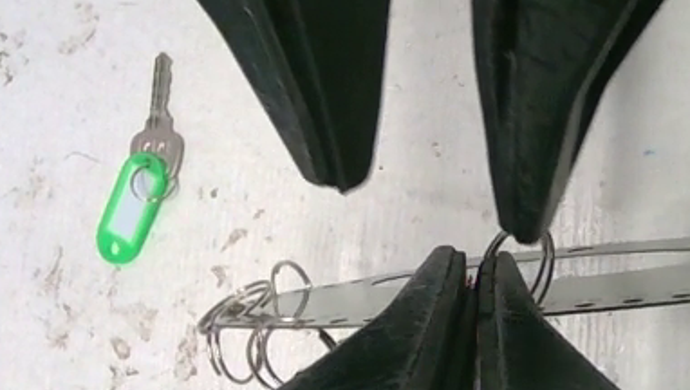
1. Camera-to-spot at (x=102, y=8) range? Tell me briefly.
Close to 36.6 cm.
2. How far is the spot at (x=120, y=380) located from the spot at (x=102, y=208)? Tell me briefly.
Estimated: 7.2 cm.
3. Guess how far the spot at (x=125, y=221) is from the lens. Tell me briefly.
Close to 34.9 cm.
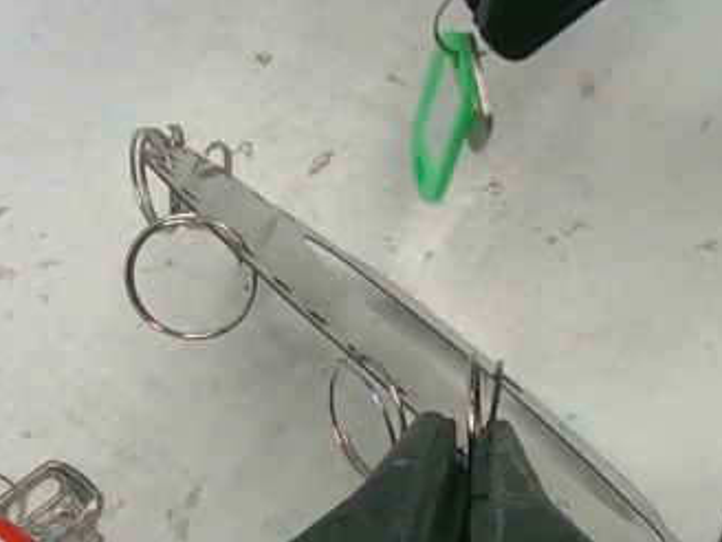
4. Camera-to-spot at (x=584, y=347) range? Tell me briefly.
Close to 27.5 cm.
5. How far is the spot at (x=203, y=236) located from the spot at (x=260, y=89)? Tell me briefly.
Estimated: 5.8 cm.
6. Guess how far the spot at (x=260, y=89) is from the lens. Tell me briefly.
Close to 31.7 cm.
